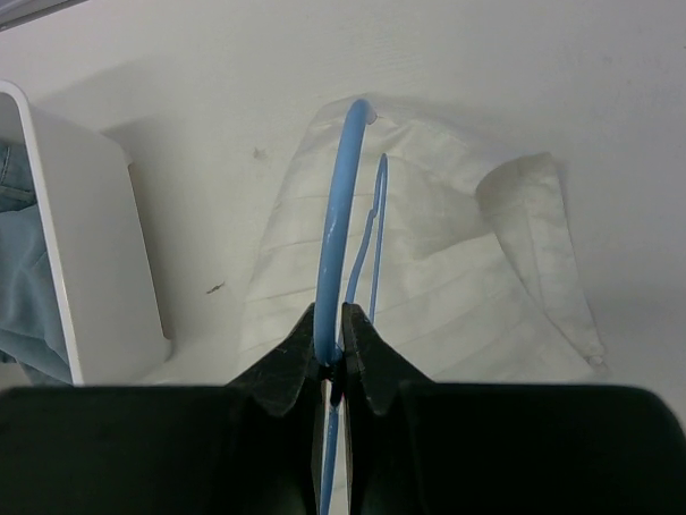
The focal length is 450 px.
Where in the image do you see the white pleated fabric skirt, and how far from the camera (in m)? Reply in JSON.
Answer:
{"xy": [429, 275], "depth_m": 0.477}

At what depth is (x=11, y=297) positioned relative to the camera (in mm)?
442

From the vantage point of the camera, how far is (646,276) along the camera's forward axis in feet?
1.382

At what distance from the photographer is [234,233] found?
542mm

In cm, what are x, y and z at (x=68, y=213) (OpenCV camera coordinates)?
(-27.1, -4.3, 43.1)

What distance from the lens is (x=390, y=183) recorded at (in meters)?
0.445

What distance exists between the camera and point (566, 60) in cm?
43.6

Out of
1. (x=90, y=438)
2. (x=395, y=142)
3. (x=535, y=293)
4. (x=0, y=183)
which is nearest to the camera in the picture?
(x=90, y=438)

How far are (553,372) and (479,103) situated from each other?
0.282 m

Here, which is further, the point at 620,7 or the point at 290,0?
the point at 290,0

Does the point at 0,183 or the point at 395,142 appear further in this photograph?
the point at 0,183

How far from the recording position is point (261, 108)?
1.736ft

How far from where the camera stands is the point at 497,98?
0.454 metres

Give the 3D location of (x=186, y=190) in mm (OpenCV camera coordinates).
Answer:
(-198, -86, 560)

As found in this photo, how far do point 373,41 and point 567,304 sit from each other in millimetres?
345

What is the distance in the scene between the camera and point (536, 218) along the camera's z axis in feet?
1.464

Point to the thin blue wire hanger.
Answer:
[338, 207]

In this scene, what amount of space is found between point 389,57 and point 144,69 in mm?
326

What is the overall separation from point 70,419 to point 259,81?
551 millimetres
